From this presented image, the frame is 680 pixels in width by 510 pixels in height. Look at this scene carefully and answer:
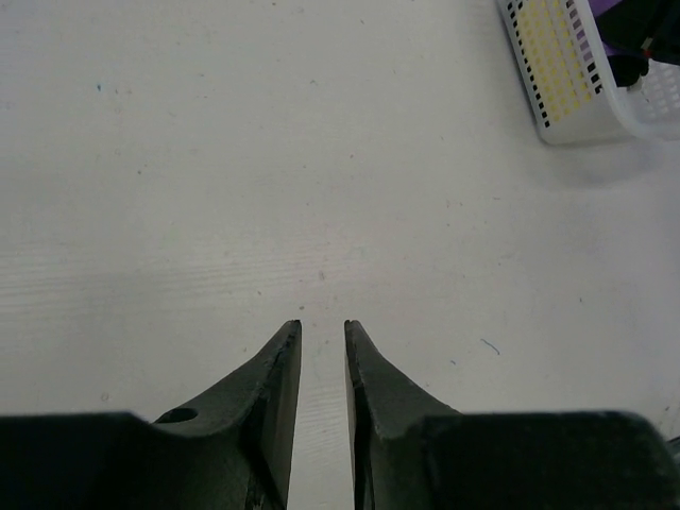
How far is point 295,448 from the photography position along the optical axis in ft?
0.93

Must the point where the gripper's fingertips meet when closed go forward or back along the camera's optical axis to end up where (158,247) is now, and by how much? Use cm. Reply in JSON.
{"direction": "forward", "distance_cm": 12.4}

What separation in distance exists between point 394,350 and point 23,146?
28.6cm

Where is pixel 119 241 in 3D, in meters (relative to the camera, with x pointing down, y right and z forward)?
(-0.011, -0.145, 0.263)

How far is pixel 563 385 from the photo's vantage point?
39.7cm

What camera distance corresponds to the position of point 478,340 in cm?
36.5

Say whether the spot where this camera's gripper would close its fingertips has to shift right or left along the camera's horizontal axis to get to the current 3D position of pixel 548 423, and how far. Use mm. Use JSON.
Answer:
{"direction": "right", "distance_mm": 25}

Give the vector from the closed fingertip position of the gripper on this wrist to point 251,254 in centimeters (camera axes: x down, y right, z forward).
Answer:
(-2.7, -6.0, 14.8)

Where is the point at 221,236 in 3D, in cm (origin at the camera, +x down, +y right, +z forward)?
(-1.5, -8.8, 29.0)

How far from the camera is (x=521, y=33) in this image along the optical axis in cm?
43.2

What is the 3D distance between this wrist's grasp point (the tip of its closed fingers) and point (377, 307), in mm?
185

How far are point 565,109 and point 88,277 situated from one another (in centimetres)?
43.0

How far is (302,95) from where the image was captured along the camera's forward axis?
0.34 meters

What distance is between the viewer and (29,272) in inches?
9.46

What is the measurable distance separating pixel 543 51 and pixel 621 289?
0.889ft

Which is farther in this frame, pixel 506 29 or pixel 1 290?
pixel 506 29

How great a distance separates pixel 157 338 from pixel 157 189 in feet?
0.33

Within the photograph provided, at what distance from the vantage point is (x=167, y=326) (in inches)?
10.43

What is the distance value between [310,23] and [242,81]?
0.293ft

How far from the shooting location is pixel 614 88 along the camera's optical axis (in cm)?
34.3

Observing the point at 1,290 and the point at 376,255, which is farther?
the point at 376,255

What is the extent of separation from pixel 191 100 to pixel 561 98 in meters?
0.34

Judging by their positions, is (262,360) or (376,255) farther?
(376,255)

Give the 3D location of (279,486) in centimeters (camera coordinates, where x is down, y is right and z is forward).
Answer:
(5.5, -1.6, 10.0)

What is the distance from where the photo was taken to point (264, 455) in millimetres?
78

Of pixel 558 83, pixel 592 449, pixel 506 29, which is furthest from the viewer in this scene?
pixel 506 29

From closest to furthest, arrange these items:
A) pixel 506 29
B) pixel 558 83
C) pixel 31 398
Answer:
1. pixel 31 398
2. pixel 558 83
3. pixel 506 29
